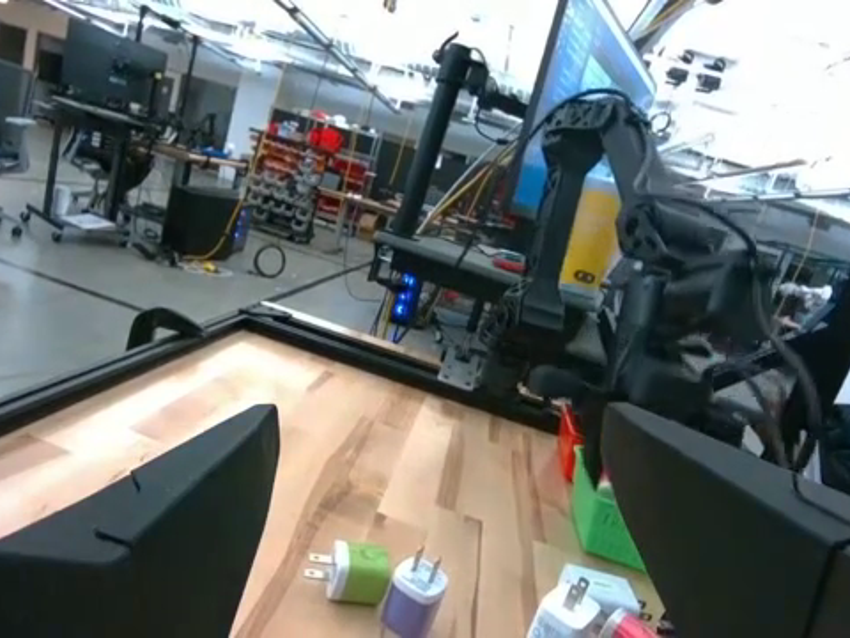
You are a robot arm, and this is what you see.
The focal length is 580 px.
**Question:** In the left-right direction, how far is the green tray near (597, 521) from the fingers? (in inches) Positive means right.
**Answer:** 6.5

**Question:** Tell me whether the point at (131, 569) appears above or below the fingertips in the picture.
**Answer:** below

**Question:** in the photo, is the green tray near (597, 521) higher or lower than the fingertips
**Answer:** lower

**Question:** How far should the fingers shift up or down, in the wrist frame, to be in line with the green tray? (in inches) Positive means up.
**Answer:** -10.8

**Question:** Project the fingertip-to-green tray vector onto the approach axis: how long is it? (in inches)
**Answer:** 12.3

